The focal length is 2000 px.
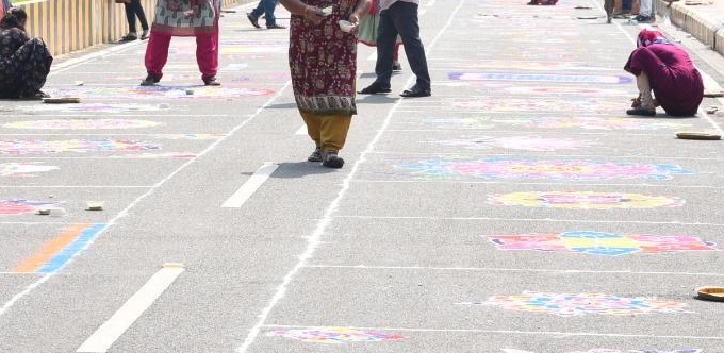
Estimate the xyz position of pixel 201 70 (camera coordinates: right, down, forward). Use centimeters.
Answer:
(-163, -108, 2033)

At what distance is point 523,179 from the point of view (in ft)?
42.9

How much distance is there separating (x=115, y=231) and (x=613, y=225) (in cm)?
273

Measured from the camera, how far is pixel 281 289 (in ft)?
29.4

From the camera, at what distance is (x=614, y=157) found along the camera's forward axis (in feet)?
46.7

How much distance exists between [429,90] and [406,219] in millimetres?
7787

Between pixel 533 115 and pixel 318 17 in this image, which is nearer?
pixel 318 17

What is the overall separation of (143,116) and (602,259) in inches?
318

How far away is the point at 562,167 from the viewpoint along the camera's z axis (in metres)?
13.7

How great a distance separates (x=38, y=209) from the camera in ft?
38.0

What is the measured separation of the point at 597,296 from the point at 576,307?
1.03ft

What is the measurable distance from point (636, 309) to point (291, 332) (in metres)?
1.58

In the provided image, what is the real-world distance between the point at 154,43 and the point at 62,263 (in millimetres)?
10894

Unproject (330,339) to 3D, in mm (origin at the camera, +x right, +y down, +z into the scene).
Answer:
(-124, 643, 7902)

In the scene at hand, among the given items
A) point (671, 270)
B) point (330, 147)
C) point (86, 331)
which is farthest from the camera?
point (330, 147)

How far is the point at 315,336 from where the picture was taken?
7.96 m

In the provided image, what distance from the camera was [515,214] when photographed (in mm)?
11511

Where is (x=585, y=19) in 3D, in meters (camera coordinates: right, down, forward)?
(3.64, -2.57, 32.88)

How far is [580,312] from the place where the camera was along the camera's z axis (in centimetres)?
858

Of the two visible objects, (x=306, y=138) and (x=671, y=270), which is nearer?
(x=671, y=270)

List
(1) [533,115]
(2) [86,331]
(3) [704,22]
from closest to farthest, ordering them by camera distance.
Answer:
(2) [86,331] < (1) [533,115] < (3) [704,22]

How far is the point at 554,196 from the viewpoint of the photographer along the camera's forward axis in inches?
483

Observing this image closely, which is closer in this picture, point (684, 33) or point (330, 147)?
point (330, 147)
